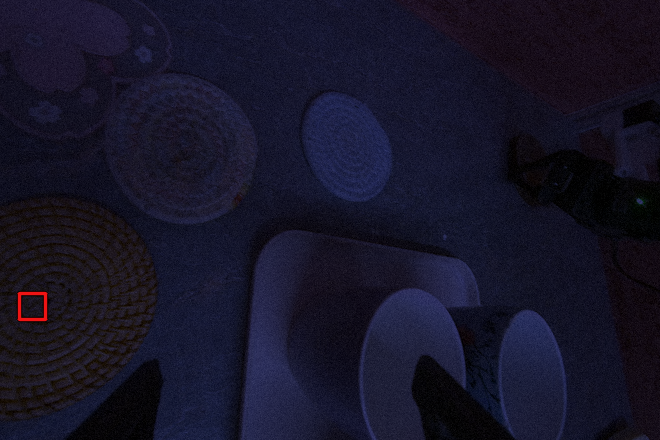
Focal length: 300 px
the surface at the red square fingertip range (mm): 153
